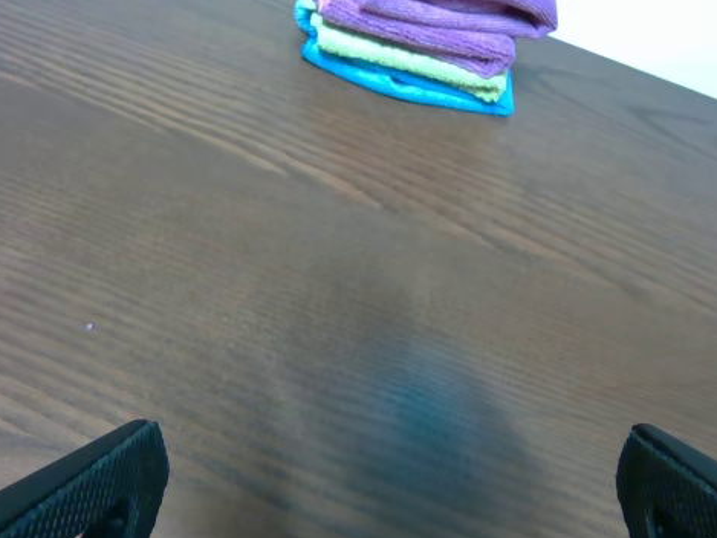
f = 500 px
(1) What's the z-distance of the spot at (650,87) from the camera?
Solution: 504 millimeters.
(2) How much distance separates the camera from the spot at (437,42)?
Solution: 350 millimeters.
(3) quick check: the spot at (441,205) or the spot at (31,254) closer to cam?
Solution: The spot at (31,254).
